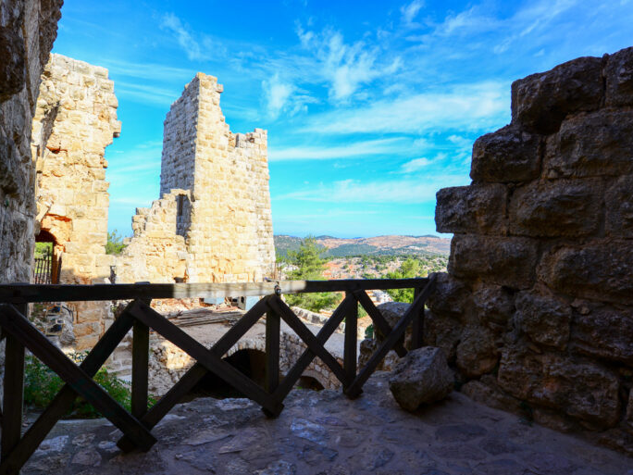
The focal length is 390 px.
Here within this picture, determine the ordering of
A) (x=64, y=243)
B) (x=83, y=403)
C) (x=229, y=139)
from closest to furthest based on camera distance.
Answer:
(x=83, y=403) < (x=64, y=243) < (x=229, y=139)

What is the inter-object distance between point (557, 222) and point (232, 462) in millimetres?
2430

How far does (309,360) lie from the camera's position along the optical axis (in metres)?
2.73

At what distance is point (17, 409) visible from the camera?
67.7 inches

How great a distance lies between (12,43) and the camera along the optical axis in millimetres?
1192

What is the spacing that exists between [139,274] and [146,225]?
136 centimetres

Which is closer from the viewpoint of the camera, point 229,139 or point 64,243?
point 64,243

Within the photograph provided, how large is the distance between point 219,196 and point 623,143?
10.5 metres

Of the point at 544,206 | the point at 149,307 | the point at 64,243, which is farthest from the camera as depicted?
the point at 64,243

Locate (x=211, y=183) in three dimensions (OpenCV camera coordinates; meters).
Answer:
(-3.13, -1.59, 11.50)

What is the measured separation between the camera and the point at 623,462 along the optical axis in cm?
217

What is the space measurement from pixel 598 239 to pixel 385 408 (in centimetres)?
174

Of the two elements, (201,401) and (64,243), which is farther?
(64,243)

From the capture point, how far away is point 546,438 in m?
2.43

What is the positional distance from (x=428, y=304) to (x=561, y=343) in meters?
1.05

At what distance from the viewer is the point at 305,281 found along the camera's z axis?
2.61 meters

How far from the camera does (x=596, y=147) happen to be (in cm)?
244

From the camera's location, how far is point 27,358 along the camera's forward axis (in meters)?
3.83

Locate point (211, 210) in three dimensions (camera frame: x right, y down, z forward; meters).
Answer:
(-3.14, -0.80, 11.56)

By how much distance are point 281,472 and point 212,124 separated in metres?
10.9

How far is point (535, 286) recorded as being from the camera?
273cm

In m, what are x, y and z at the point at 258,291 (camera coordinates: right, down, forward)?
(-0.37, 0.34, 2.44)

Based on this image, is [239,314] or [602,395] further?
[239,314]
